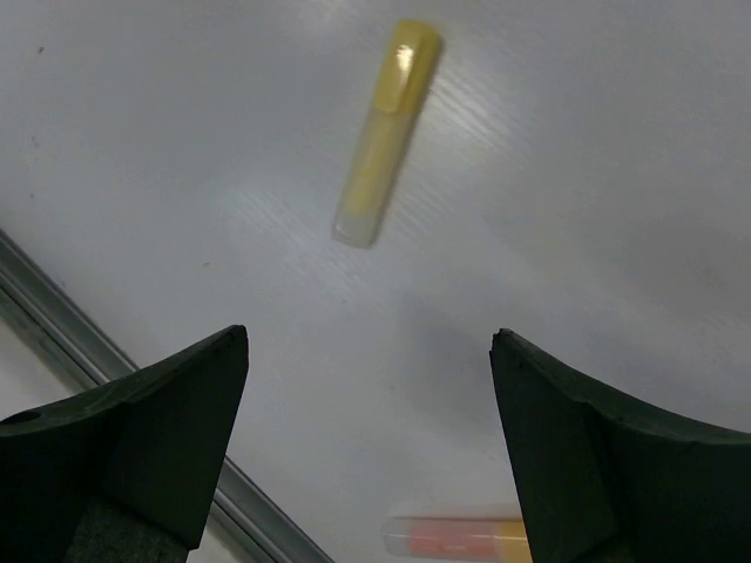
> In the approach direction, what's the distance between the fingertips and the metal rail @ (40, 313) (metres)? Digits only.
0.13
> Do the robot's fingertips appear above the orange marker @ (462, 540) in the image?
yes
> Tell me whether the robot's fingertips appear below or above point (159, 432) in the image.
above
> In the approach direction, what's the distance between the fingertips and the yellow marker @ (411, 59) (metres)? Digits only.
0.14
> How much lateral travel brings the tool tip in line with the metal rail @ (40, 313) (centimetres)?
left 28
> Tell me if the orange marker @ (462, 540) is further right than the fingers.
yes
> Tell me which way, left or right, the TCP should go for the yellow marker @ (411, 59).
right
